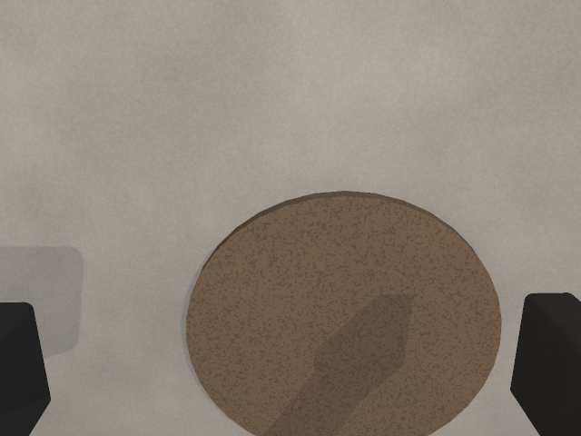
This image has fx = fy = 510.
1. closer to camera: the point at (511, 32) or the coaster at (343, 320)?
the point at (511, 32)
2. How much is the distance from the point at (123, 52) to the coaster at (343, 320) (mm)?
92 mm
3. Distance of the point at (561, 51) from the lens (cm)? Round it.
12 cm
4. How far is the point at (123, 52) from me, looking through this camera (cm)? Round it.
12 cm
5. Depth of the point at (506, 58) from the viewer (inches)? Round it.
5 in
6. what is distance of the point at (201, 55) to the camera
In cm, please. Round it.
12 cm
